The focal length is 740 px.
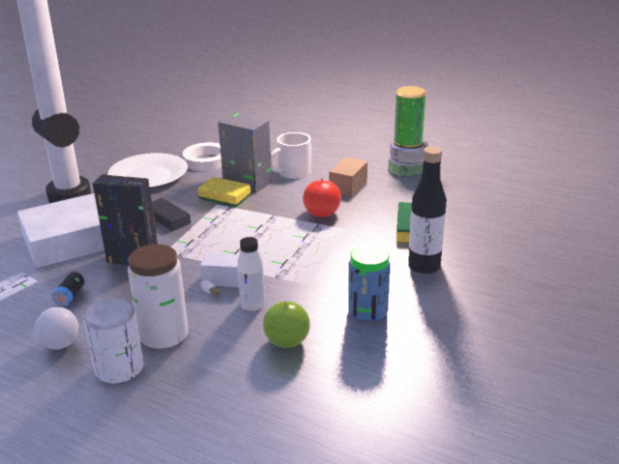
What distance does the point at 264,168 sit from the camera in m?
1.629

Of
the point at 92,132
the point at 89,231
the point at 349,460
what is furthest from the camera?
the point at 92,132

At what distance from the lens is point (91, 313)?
3.498 ft

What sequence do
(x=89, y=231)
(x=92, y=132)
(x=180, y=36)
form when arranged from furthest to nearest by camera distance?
1. (x=180, y=36)
2. (x=92, y=132)
3. (x=89, y=231)

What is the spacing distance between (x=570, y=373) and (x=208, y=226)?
0.746 m

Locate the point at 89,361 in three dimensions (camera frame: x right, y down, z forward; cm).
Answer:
(-34.4, 20.2, 114.4)

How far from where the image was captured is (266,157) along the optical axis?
1624mm

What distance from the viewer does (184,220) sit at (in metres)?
1.498

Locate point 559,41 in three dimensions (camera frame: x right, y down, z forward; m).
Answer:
(0.867, -0.662, 2.582)

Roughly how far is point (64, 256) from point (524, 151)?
1092 millimetres

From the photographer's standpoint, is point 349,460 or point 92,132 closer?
point 349,460

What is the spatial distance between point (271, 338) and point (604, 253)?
67.2 cm

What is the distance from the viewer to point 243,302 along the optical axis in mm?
1250

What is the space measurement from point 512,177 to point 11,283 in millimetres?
1080

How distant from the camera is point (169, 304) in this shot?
112.6 centimetres

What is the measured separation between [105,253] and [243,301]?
1.016ft

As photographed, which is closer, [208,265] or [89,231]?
[208,265]

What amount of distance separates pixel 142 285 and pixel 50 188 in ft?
1.982

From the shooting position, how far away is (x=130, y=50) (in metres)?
2.585

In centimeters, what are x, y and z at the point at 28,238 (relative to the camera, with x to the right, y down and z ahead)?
(-52.2, 1.2, 135.8)

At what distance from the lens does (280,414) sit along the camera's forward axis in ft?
3.413

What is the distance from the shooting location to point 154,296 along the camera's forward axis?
3.636ft

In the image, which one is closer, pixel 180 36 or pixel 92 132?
pixel 92 132
